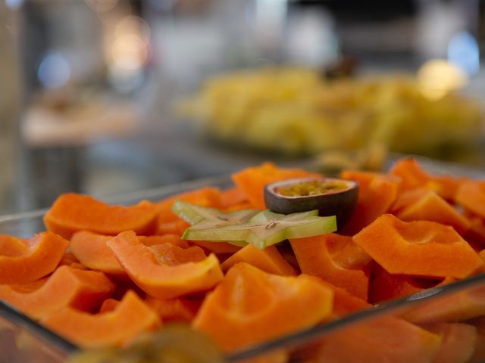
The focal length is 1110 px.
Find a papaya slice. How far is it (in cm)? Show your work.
Position in the image: (261, 306)
Opposite edges: (195, 318), (331, 294)
Span in the image = sqrt((331 - 195)^2 + (318 - 294)^2) = 138 px
Real span: about 6.4 cm
Depth = focal length * real span / span in the image = 1110 * 6.4 / 138 = 51.5 cm
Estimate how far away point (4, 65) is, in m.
0.869
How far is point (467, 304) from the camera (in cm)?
54.6
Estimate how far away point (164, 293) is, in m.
0.549
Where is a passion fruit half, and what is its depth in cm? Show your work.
Position in the image: (314, 197)
Opposite edges: (264, 194), (356, 199)
Span in the image = sqrt((356 - 264)^2 + (199 - 194)^2) = 92 px
Real span: about 5.2 cm
Depth = focal length * real span / span in the image = 1110 * 5.2 / 92 = 62.7 cm
